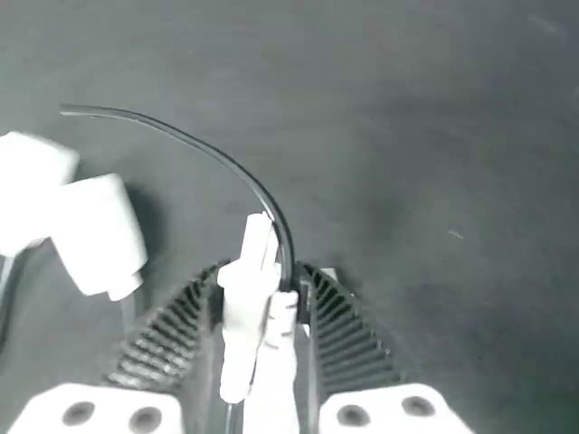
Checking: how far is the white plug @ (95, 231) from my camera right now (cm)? It's roughly 18.5 cm from the lens.
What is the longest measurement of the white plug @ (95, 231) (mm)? It's about 60 mm long.
